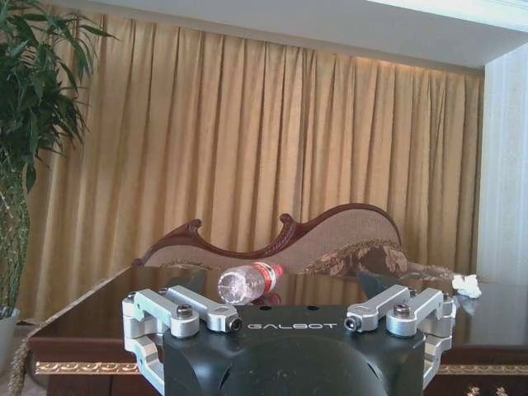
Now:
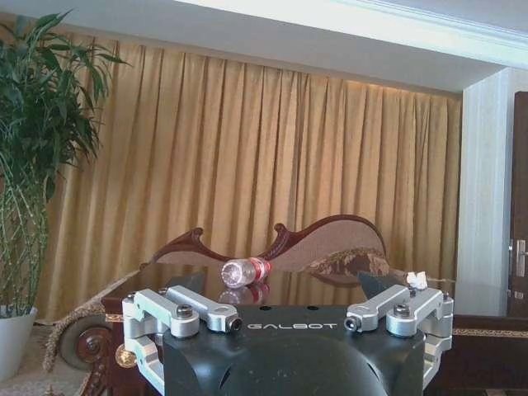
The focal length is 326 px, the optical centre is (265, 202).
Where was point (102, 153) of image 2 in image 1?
[90, 138]
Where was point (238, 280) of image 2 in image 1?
[240, 295]
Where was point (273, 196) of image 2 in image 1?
[277, 184]
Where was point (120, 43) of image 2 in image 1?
[107, 17]
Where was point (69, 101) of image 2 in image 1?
[48, 79]
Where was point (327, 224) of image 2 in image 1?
[337, 214]
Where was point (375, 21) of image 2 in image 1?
out of view
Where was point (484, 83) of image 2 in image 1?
[511, 56]
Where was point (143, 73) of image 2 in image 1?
[134, 50]
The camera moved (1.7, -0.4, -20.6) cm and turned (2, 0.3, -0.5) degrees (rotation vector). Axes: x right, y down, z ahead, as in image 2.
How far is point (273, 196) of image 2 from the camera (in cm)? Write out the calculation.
Match in image 1: (277, 184)
Lens distortion: small
With the camera's turn undone = (277, 184) rotated by (-2, -0.3, 0.5) degrees = (275, 195)
Disparity in x = 275 - 273 = 2 px, too small to triangulate
Depth ~ 281.8 cm
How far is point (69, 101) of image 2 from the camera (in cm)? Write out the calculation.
Match in image 1: (48, 79)
Lens distortion: small
With the camera's turn undone = (48, 79) rotated by (-2, -0.3, 0.5) degrees = (49, 90)
Disparity in x = 49 - 69 = -20 px
Pixels from centre = 49 - 265 = -216 px
Depth = (focal length * move right - pixels from centre * move ahead) / disparity = (326 * 1.7 - (-216) * (-20.6)) / (-20) = (554.2 - 4449.6) / (-20) = -3895.4 / (-20) = 194.8 cm
